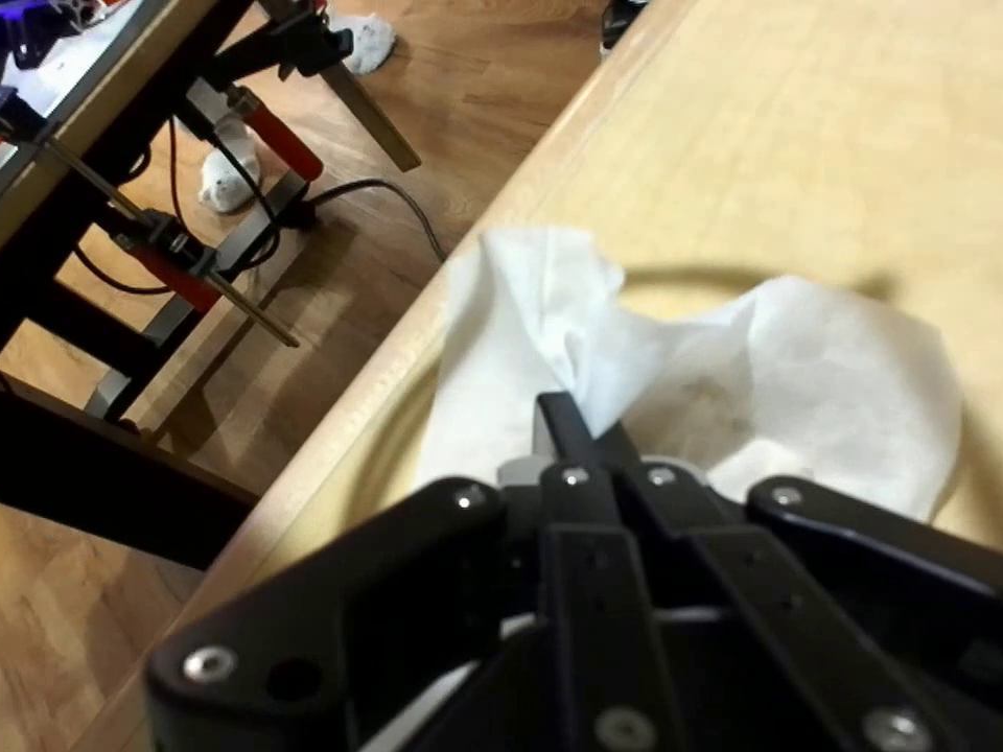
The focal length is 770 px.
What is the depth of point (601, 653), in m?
0.080
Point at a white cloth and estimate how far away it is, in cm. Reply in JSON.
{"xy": [797, 384], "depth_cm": 15.6}
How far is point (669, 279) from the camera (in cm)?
18.9
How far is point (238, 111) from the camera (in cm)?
55.5
